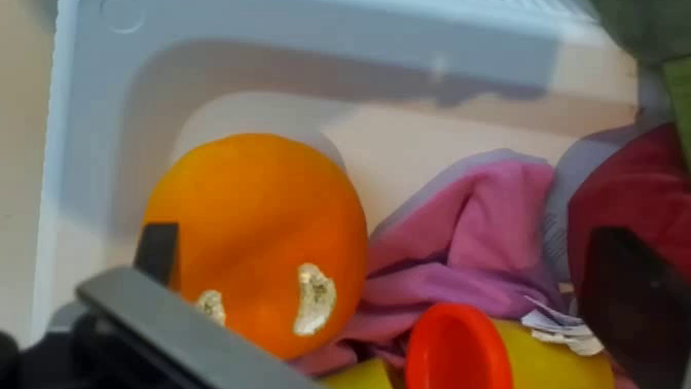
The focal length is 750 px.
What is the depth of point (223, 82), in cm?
25.3
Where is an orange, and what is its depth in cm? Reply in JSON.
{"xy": [254, 193], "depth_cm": 25.8}
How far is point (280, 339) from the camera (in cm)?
26.9
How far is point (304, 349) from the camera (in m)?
0.27
